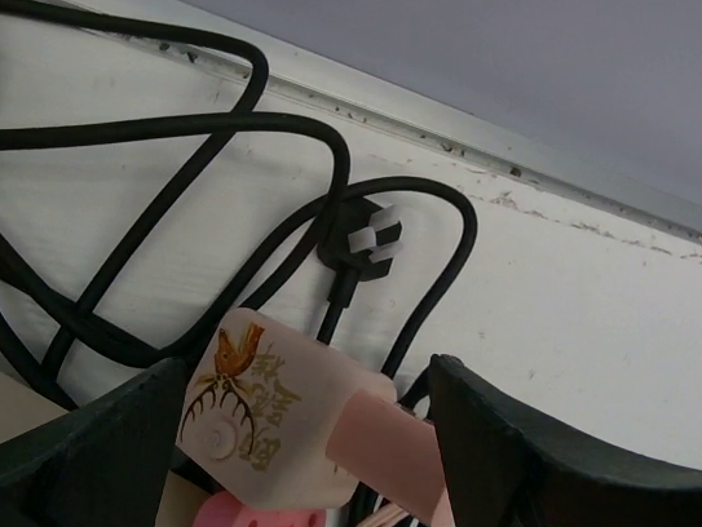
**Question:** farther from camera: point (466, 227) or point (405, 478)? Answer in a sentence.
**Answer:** Point (466, 227) is the farther one.

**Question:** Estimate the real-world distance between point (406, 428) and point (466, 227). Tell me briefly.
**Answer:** Roughly 138 mm in a straight line.

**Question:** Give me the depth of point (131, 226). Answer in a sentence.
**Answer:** It's 214 mm away.

